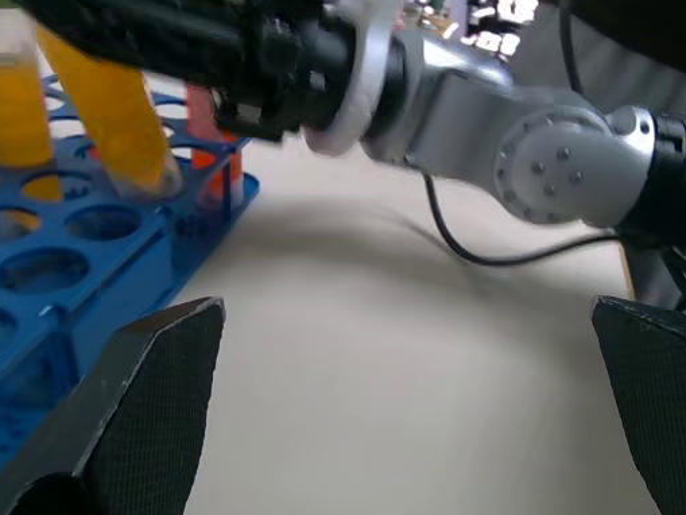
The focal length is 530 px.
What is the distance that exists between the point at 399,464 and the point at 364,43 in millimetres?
164

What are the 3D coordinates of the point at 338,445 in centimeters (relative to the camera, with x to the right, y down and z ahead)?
(-0.1, 6.8, 19.2)

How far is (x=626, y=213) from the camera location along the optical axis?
0.794 feet

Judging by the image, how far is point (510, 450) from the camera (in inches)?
7.96

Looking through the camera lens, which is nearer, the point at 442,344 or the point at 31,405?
the point at 31,405

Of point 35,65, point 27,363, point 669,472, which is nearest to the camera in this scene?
point 669,472

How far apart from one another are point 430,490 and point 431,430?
26 mm

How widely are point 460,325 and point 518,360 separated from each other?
3.2cm

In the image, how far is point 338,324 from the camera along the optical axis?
0.808ft

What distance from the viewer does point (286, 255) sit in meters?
0.287

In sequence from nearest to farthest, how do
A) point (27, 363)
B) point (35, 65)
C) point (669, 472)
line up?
point (669, 472)
point (27, 363)
point (35, 65)

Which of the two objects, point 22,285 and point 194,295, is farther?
point 194,295

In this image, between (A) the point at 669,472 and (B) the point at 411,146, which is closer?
(A) the point at 669,472

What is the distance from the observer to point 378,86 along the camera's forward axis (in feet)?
0.730

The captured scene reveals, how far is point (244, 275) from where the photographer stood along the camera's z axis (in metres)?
0.267

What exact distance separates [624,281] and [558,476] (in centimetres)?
17.1

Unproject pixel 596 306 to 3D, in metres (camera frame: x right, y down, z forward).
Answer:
(0.047, 0.009, 0.097)

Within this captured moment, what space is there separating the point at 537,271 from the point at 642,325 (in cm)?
24.4

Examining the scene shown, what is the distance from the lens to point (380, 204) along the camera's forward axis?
0.354 metres

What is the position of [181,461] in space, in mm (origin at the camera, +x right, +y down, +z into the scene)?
(-24, 30, 79)

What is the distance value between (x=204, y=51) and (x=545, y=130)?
142mm

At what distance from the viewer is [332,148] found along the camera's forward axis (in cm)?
24.4

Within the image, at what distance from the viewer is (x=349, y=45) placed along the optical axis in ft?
0.719
